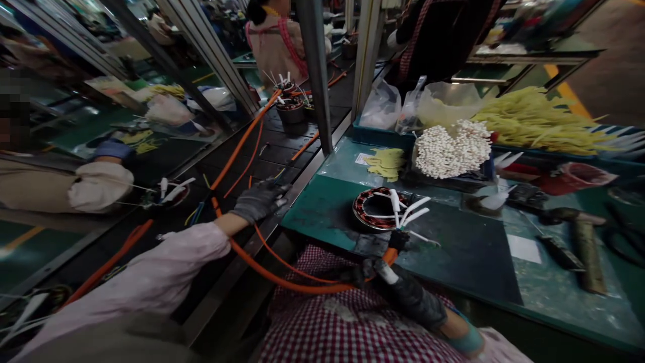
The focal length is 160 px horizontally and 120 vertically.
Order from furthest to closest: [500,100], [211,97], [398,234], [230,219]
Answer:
[211,97] → [500,100] → [230,219] → [398,234]

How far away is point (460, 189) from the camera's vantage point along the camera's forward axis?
1.410 ft

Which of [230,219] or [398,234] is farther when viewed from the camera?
[230,219]

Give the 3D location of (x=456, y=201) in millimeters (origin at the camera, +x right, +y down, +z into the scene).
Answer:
(360, 65, 418)

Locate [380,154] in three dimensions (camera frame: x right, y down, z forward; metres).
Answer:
(0.206, -0.128, 0.541)

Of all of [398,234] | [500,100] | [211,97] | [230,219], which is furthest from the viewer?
[211,97]

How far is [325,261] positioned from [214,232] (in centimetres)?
33.1

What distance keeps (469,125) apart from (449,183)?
192 millimetres

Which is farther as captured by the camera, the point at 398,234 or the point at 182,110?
the point at 182,110

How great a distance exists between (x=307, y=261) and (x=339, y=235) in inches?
6.98

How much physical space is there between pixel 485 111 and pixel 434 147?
0.23 metres

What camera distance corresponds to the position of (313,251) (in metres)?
0.48

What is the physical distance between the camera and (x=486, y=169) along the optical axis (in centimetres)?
42.1

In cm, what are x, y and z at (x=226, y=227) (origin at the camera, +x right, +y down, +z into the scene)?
(-19.5, 12.5, 32.7)

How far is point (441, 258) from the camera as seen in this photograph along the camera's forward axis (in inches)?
13.34

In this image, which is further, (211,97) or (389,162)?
(211,97)

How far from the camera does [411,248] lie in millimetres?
353

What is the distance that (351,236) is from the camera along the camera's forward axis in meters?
0.39

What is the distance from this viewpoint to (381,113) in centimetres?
58.9

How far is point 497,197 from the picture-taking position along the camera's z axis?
371mm

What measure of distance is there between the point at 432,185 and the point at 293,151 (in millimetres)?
479

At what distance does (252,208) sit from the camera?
35.3cm

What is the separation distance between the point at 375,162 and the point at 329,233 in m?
0.32
